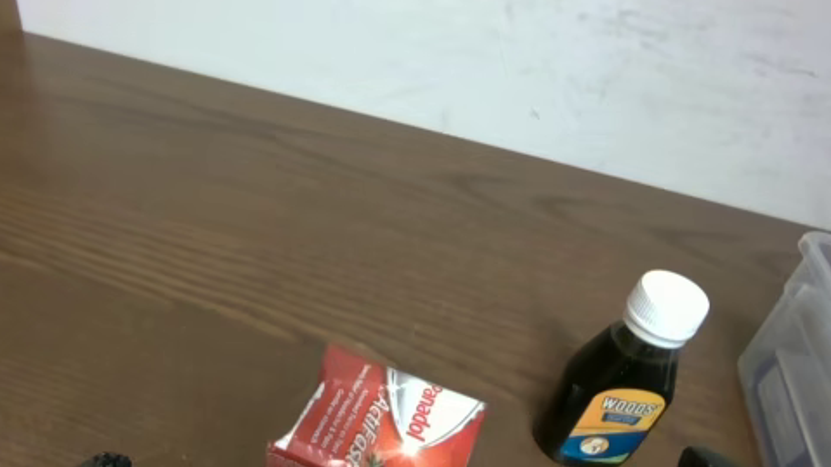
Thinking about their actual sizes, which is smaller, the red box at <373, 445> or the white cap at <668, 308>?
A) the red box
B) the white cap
B

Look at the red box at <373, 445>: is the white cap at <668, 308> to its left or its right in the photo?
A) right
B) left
A

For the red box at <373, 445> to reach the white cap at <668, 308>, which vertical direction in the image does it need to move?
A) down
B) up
B

